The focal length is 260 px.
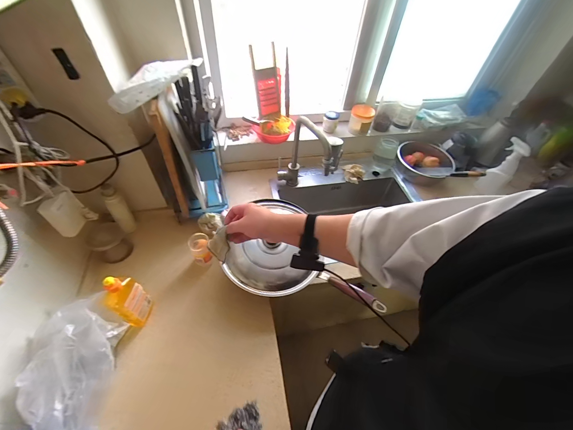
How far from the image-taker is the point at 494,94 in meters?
1.28

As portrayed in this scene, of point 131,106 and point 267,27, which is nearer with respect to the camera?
point 131,106

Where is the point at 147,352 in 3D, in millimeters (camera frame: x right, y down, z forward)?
(-367, 364, 676)

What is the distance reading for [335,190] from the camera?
1.19 meters

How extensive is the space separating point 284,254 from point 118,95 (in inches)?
22.98

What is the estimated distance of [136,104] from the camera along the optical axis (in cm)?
65.6

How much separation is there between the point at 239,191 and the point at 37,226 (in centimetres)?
65.3

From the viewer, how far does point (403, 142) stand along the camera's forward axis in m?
1.21

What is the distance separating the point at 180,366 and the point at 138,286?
9.30 inches

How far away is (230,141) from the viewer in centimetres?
110.5

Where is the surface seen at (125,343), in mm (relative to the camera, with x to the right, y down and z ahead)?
(-427, 342, 679)

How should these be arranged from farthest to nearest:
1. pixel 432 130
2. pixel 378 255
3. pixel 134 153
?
pixel 432 130 → pixel 134 153 → pixel 378 255

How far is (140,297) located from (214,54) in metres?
0.87

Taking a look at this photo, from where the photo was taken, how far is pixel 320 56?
123.9 centimetres

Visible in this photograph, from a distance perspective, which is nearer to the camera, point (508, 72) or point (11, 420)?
point (11, 420)

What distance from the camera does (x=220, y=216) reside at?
906 mm

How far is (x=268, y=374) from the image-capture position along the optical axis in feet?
2.17

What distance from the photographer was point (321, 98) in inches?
61.50

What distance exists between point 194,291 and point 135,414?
30.4 cm

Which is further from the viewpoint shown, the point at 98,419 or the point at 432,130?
the point at 432,130

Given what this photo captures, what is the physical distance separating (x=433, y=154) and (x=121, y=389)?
143.2 centimetres

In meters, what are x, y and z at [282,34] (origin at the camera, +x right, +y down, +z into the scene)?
(-0.017, -0.792, 1.121)

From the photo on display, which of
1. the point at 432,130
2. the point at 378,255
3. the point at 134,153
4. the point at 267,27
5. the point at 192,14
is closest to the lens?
the point at 378,255
